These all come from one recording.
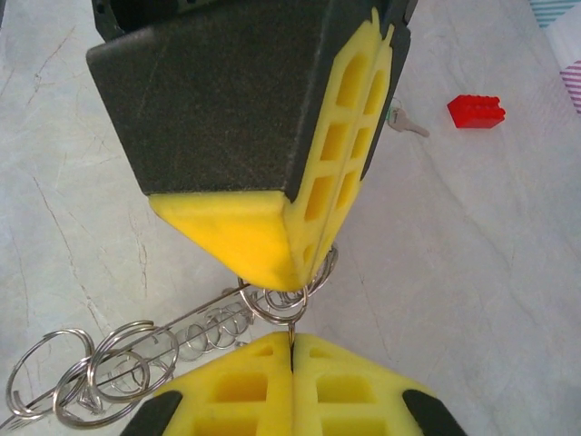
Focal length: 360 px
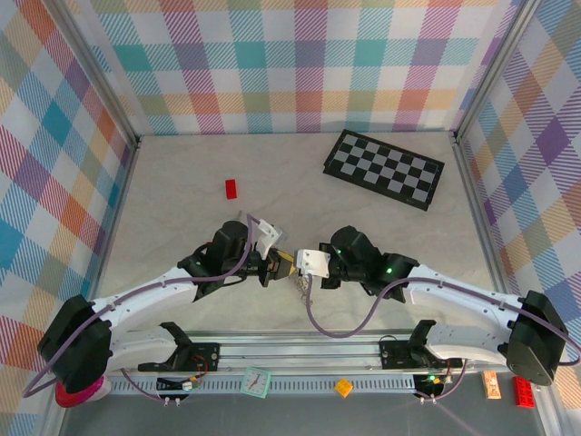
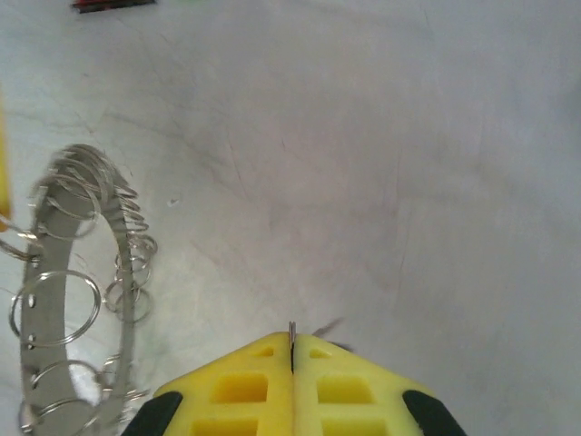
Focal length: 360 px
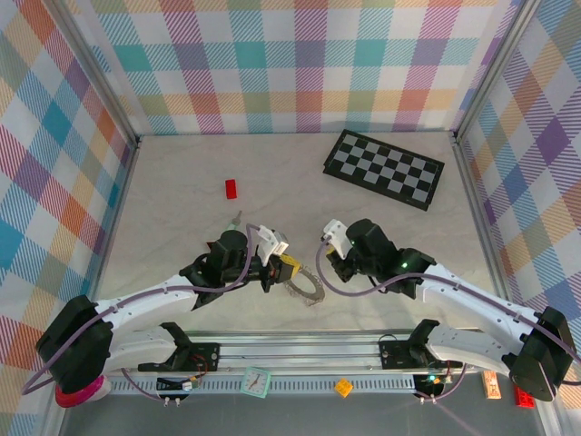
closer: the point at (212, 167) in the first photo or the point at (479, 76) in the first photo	point at (212, 167) in the first photo
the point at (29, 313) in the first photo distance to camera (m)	0.191
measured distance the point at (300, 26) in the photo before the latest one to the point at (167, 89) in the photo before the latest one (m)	0.132
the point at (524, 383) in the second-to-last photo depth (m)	0.226
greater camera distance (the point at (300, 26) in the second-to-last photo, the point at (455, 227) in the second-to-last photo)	point at (300, 26) in the second-to-last photo
